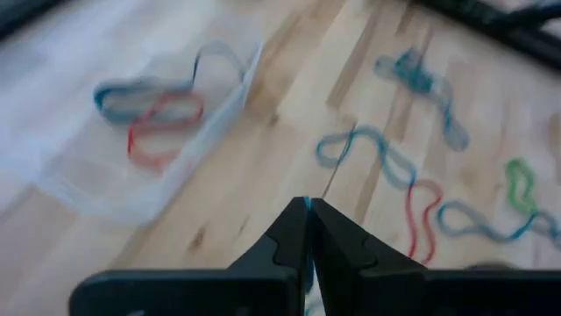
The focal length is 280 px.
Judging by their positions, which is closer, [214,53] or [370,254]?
[370,254]

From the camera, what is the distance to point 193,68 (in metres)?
0.32

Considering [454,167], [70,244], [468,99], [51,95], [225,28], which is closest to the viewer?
[70,244]

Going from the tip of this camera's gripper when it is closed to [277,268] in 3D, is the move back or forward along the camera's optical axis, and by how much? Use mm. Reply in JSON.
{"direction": "back", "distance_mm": 51}

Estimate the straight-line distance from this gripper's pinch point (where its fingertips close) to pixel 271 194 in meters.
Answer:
0.16

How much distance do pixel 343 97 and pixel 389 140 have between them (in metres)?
0.07

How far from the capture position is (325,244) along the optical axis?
81mm

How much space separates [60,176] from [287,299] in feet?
0.92

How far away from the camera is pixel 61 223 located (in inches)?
8.85

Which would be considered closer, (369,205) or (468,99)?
(369,205)

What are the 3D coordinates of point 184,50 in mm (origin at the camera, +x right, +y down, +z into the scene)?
(-114, -127, 327)

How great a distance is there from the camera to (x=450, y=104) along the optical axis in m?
0.37

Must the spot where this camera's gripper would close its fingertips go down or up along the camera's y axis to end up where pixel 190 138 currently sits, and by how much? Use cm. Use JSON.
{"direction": "up", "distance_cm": 4.1}

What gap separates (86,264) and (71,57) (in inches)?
8.50

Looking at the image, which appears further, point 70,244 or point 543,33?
point 543,33

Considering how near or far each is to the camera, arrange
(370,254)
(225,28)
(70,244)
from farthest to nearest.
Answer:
(225,28), (70,244), (370,254)

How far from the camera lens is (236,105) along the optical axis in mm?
302

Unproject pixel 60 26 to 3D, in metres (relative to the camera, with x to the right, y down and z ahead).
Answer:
(-0.245, -0.147, 0.309)

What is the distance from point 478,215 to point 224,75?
317 mm

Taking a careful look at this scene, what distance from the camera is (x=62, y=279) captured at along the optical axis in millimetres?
209

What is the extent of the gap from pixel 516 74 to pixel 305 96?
34.7cm

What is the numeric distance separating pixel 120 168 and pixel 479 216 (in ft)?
1.19

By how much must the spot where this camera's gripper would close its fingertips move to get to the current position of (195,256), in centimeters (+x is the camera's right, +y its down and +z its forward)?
(-8.2, 6.0, 12.3)

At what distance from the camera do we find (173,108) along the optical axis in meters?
0.29

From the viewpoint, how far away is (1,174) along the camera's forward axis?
0.764 ft

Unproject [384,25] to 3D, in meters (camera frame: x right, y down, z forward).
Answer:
(0.151, -0.200, 0.419)

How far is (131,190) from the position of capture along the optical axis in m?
0.25
